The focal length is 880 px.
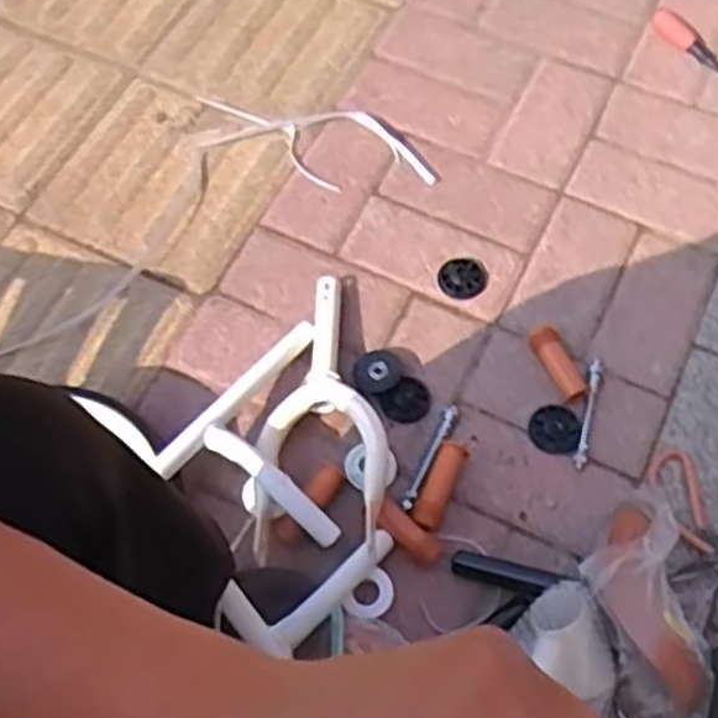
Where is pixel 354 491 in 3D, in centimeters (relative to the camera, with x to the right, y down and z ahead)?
(-0.5, 12.7, 84.6)

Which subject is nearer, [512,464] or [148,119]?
[512,464]

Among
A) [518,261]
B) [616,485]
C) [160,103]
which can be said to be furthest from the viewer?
[160,103]

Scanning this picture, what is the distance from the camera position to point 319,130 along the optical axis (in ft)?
3.408

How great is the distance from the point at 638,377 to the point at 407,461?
0.262 m

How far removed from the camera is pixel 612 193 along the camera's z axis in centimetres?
101.8

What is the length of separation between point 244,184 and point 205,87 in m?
0.151

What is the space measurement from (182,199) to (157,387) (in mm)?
229

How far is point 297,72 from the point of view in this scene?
1.072 meters

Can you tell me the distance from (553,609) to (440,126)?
575mm

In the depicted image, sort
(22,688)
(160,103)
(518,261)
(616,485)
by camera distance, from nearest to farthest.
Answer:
(22,688) → (616,485) → (518,261) → (160,103)

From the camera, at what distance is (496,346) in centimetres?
92.4

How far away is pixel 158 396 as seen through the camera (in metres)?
0.906

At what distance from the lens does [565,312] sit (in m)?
0.937

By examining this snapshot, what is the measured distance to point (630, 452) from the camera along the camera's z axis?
2.869 ft

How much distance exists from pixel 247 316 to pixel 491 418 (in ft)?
0.908

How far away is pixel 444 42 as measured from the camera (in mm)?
1092

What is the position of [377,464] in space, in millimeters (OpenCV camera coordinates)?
(18, 100, 834)

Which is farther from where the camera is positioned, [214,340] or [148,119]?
[148,119]

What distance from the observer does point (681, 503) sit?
2.796 feet

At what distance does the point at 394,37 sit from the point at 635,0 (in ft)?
1.032

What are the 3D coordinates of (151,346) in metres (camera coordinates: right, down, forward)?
(-0.216, -0.013, 0.920)
